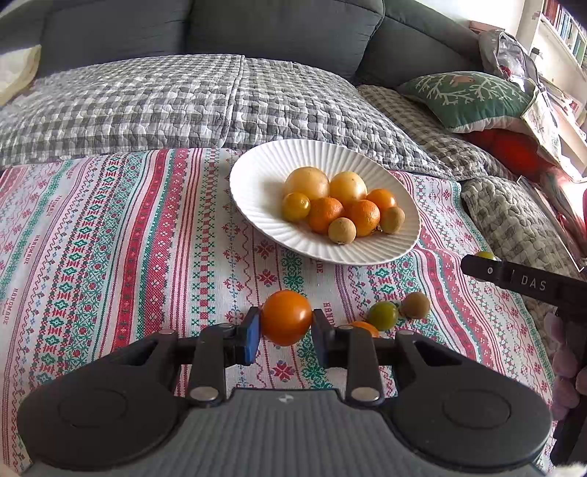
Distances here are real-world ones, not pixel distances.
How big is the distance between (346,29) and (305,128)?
581mm

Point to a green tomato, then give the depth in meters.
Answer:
(382, 315), 0.216 meters

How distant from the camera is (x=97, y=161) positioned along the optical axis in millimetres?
296

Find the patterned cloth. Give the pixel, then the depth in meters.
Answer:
(110, 257), 0.219 meters

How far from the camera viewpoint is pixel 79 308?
181 millimetres

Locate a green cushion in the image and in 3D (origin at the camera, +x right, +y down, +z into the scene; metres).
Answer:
(466,95), at (0.403, -0.346, 0.437)

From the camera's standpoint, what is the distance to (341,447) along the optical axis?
0.044 m

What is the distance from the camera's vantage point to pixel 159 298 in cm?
20.0

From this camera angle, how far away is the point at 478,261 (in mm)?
166

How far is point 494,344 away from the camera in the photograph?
0.739 feet

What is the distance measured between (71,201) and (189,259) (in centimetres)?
18.9

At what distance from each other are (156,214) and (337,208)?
0.186 meters

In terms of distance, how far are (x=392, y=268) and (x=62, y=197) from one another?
0.401 m

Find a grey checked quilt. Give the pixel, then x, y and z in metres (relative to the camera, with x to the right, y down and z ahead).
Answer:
[147,99], at (-0.208, -0.227, 0.326)

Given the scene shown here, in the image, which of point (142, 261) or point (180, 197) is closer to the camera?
point (142, 261)

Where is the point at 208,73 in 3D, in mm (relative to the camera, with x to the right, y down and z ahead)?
(-161, -374, 471)

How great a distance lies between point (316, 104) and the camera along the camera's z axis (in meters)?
0.412

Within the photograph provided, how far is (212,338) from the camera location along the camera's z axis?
91 mm

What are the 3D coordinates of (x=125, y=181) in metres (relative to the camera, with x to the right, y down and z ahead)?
(-0.199, -0.086, 0.290)

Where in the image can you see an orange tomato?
(285, 317)

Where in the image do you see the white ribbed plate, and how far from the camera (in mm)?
(257, 176), 298 mm

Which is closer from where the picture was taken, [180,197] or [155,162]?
[180,197]

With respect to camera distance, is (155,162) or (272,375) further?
(155,162)
